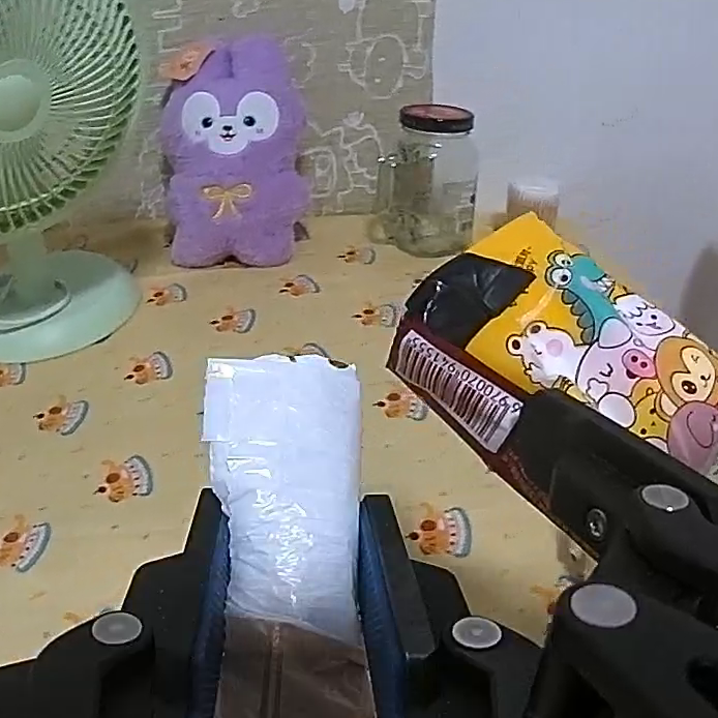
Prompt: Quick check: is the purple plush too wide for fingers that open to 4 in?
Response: Yes.

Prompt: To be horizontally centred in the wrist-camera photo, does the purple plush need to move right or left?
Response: Right.

